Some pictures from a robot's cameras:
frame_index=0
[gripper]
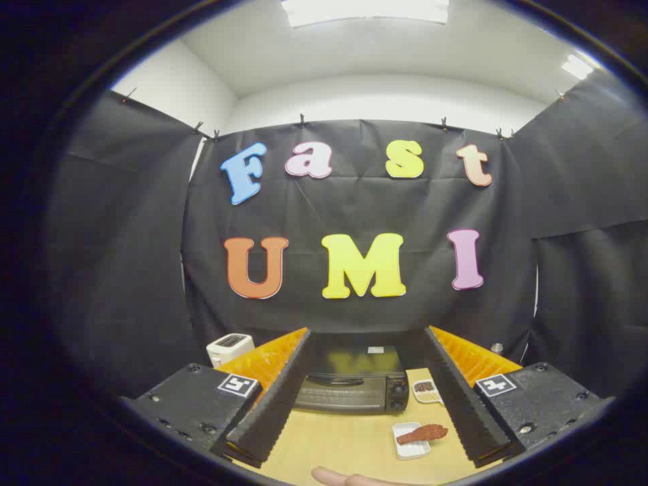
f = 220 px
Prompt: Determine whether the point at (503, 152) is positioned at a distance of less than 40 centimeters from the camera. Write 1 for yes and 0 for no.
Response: 0

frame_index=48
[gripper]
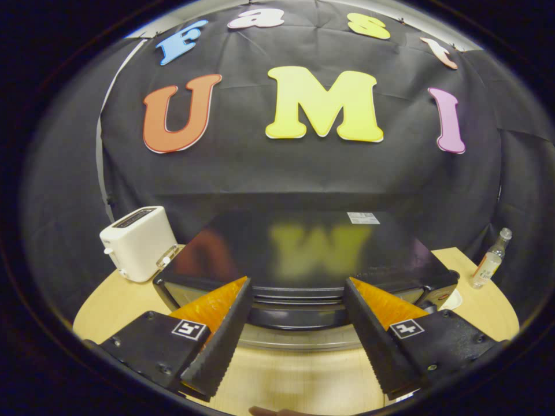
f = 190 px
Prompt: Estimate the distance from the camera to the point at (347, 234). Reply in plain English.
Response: Around 23.3 centimeters.

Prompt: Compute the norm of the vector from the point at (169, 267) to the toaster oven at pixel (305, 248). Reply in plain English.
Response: Looks like 16.1 centimeters.

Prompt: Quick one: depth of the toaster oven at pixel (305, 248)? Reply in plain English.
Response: It's roughly 20.6 centimeters from the lens.

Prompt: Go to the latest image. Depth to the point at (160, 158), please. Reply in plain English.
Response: I'd say 51.9 centimeters.

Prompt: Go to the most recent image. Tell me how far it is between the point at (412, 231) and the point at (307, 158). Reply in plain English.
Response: Straight line: 46.8 centimeters.

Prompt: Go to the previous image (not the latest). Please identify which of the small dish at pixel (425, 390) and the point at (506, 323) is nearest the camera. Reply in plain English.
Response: The small dish at pixel (425, 390).

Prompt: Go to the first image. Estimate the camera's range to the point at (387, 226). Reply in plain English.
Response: The point at (387, 226) sits about 91.4 centimeters away.

